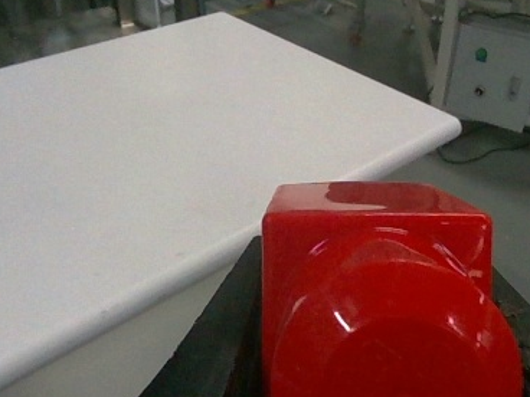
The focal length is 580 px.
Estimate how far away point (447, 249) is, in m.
0.075
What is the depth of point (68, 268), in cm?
45.7
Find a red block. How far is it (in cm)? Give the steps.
Position in the image: (375, 275)
Edges: (262, 322), (506, 322)
Span in pixels = 506 - 262 = 244 px
True span ≈ 3.0 cm
Depth = focal length × true span / span in pixels = 580 × 3.0 / 244 = 7.1 cm
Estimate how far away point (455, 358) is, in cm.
6.0
